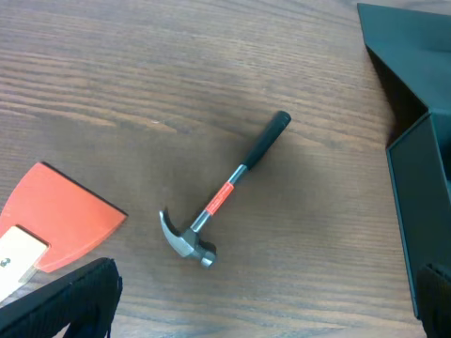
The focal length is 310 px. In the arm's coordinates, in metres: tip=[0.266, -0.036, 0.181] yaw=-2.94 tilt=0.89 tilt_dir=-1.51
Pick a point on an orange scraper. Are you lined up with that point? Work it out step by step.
Orange scraper: at (56, 221)
Going straight down, the gripper lands at: (230, 296)
Error right in the picture ≈ -0.152 m
Error up in the picture ≈ 0.057 m
Picture right, in the arm's axes = (cos(yaw), sin(yaw)) = (cos(-2.94), sin(-2.94)) = (-0.980, -0.200)
Picture up, in the arm's axes = (-sin(yaw), cos(yaw)) = (0.200, -0.980)
Move = error right × picture right + error up × picture up = -0.152 × (-0.980, -0.200) + 0.057 × (0.200, -0.980) = (0.160, -0.025) m
Goal = tip + move = (0.266, -0.036) + (0.160, -0.025) = (0.426, -0.061) m
Length of the move = √(0.160² + (-0.025)²) = 0.162 m
Lined up (within 0.02 m)? 0.162 ≥ 0.02, so no
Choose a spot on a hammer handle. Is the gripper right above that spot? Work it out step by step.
Hammer handle: at (282, 118)
Going straight down, the gripper lands at: (230, 296)
Error right in the picture ≈ 0.046 m
Error up in the picture ≈ 0.182 m
Picture right, in the arm's axes = (cos(yaw), sin(yaw)) = (cos(-2.94), sin(-2.94)) = (-0.980, -0.200)
Picture up, in the arm's axes = (-sin(yaw), cos(yaw)) = (0.200, -0.980)
Move = error right × picture right + error up × picture up = 0.046 × (-0.980, -0.200) + 0.182 × (0.200, -0.980) = (-0.009, -0.188) m
Goal = tip + move = (0.266, -0.036) + (-0.009, -0.188) = (0.257, -0.224) m
Length of the move = √((-0.009)² + (-0.188)²) = 0.188 m
Lined up (within 0.02 m)? 0.188 ≥ 0.02, so no
